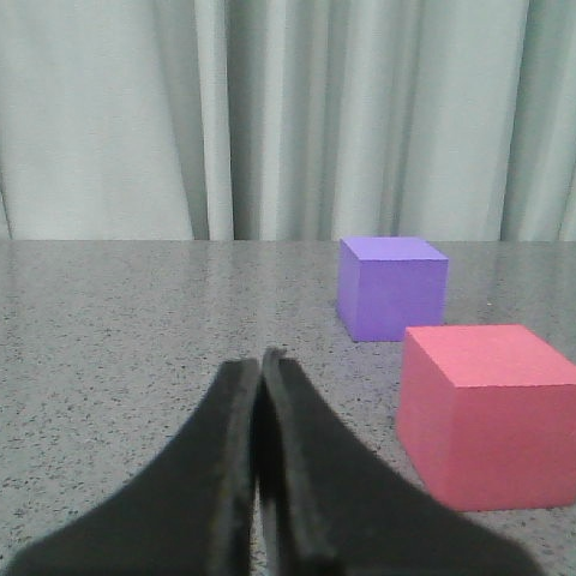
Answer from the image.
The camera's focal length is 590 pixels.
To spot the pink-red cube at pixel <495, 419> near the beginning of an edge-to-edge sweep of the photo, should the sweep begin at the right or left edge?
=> right
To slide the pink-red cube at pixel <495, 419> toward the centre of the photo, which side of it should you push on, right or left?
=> right
